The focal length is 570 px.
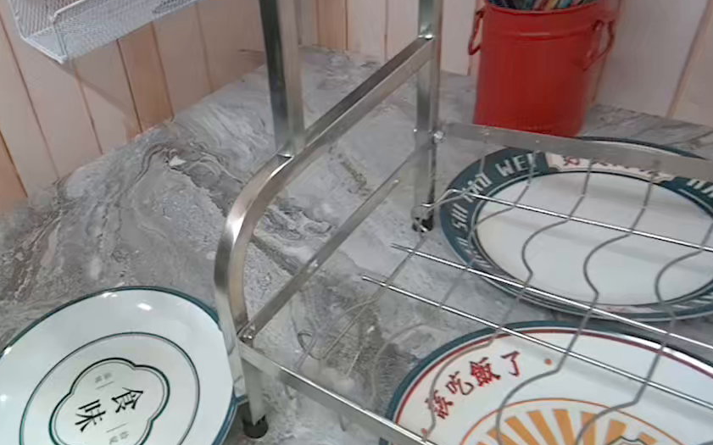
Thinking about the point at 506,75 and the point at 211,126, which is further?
the point at 211,126

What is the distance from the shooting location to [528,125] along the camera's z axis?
23.09 inches

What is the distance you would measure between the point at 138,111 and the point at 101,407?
0.498m

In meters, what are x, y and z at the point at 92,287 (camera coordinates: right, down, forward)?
(-0.235, 0.054, 0.466)

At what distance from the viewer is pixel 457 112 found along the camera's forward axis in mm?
665

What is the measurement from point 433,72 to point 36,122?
1.615 feet

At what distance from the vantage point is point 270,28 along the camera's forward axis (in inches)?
11.13

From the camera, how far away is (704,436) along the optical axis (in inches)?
14.13

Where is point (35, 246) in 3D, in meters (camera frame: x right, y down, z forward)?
(-0.324, 0.020, 0.516)

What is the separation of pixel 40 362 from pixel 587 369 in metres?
0.367

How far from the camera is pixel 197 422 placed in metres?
0.349

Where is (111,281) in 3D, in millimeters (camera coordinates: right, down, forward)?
(-218, 49, 471)

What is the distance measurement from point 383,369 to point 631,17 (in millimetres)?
414

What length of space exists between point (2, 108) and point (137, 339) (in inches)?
15.34

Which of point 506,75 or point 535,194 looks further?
point 506,75

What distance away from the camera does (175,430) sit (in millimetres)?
348

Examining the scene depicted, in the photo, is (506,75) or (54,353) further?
(506,75)

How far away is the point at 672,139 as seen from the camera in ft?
1.944

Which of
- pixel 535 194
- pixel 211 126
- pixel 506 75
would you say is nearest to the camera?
pixel 535 194

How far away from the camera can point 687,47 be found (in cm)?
61.9

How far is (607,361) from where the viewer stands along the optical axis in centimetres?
38.7

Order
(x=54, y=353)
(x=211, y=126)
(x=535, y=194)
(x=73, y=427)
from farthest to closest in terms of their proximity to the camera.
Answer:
(x=211, y=126) → (x=535, y=194) → (x=54, y=353) → (x=73, y=427)

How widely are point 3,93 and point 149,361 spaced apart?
0.419 m
